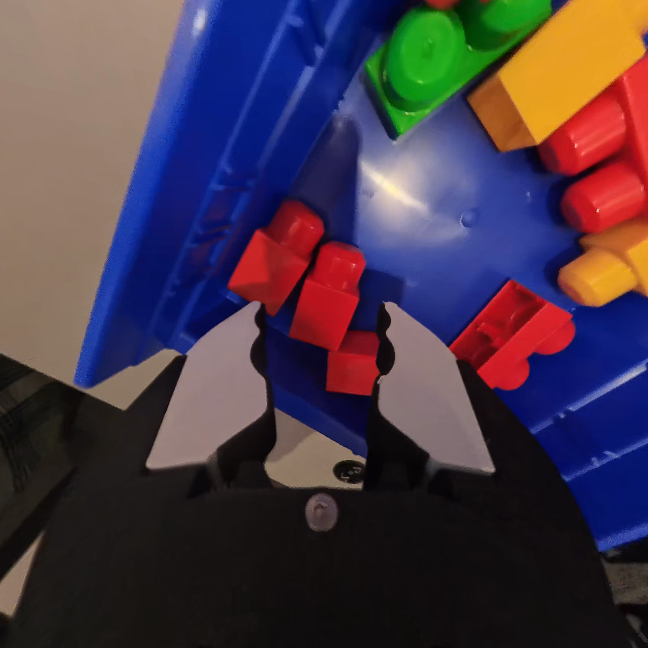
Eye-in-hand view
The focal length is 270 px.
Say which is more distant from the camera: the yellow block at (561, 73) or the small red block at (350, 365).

the small red block

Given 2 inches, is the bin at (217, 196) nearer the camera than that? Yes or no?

no

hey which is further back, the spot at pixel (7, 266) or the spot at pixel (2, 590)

the spot at pixel (2, 590)

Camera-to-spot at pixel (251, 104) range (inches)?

3.1 inches

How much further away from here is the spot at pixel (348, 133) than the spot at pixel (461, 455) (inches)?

3.0 inches

